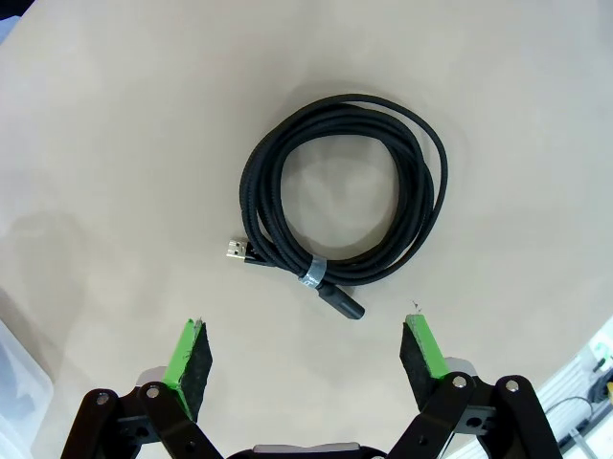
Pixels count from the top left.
[request] What's the distance from my viewpoint to the spot at (192, 65) (cm)?
[reply] Along the camera's viewing axis, the spot at (192, 65) is 19.4 centimetres out.
[request] Report the depth value at the spot at (165, 417). Give it in cm.
[reply] The spot at (165, 417) appears at a camera distance of 8.1 centimetres.
[request] Looking at this photo, what's the depth of the spot at (270, 286) (cm)?
[reply] The estimated depth of the spot at (270, 286) from the camera is 24.2 centimetres.
[request] How much greater is the camera distance to the spot at (582, 218) than to the spot at (98, 38) (cm)?
[reply] The depth gap between the spot at (98, 38) and the farther spot at (582, 218) is 7.1 centimetres.
[request] How far back from the lens is the spot at (439, 199) (cm)?
[reply] Measured from the camera, the spot at (439, 199) is 21.5 centimetres away.
